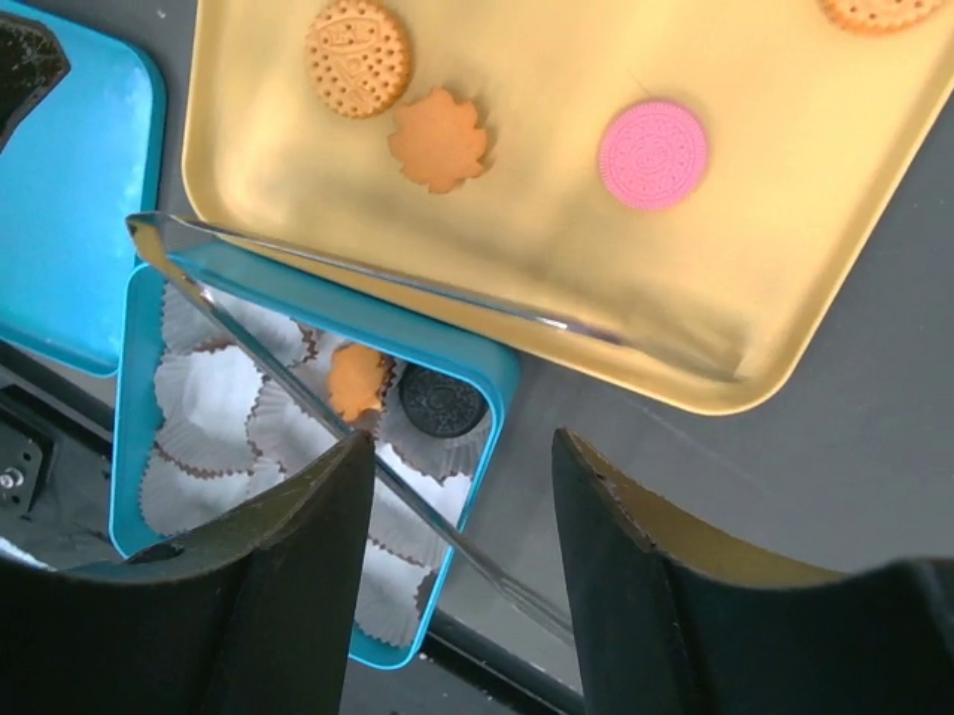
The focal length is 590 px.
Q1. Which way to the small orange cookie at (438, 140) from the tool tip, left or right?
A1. Left

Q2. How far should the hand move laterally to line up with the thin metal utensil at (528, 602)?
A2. 3.5 cm to the right

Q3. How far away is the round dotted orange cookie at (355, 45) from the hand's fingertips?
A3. 19.6 cm

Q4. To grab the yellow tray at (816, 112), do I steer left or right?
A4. Right

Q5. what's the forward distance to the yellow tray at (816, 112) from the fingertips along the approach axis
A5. 14.8 cm

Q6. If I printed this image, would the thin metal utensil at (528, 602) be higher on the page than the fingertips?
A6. No

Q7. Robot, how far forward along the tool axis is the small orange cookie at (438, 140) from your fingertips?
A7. 16.0 cm

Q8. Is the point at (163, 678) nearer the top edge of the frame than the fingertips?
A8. No

